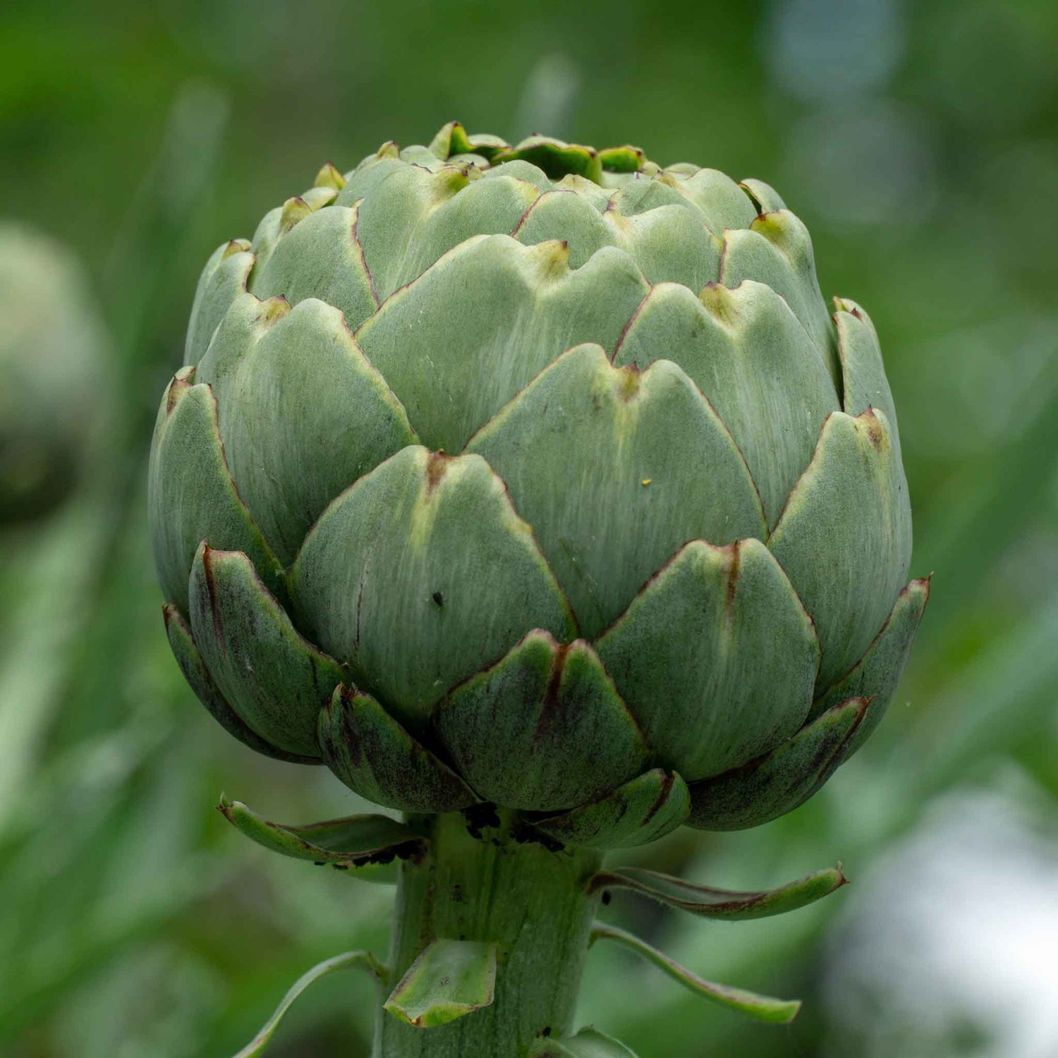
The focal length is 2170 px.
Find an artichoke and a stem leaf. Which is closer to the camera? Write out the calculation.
Artichoke: at (537, 497), depth: about 27.0 cm
Stem leaf: at (721, 897), depth: about 30.4 cm
Compare the depths: 27.0 < 30.4
Closer: artichoke
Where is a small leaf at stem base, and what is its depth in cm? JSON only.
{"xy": [702, 986], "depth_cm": 29.9}
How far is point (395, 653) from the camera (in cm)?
27.3
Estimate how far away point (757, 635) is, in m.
0.27
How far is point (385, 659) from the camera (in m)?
0.27
